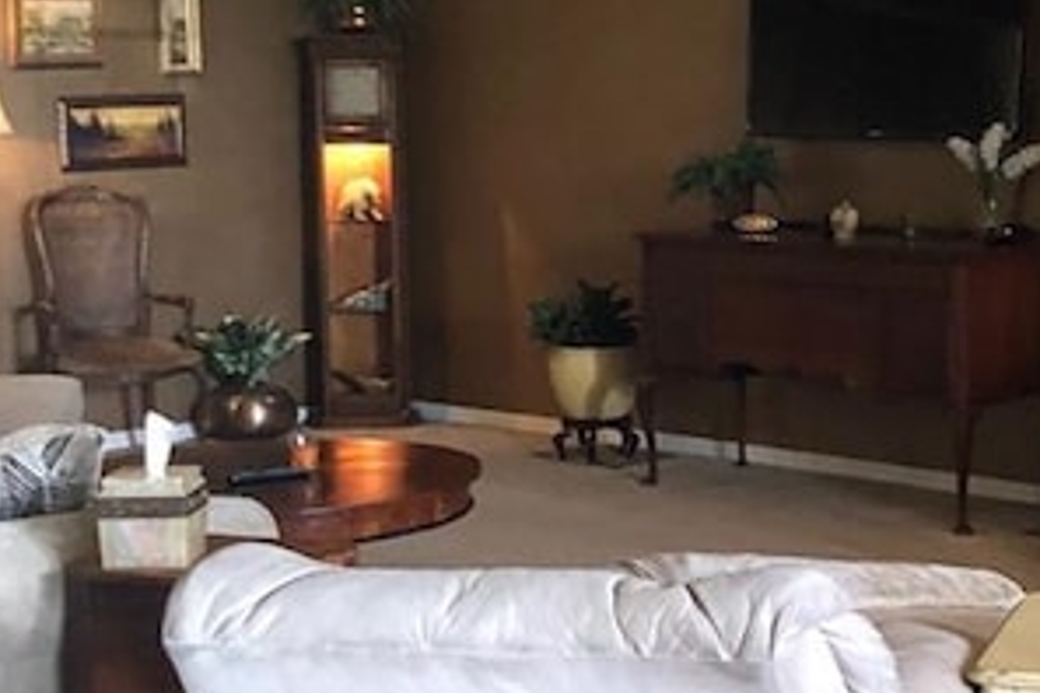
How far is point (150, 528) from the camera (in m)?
4.141
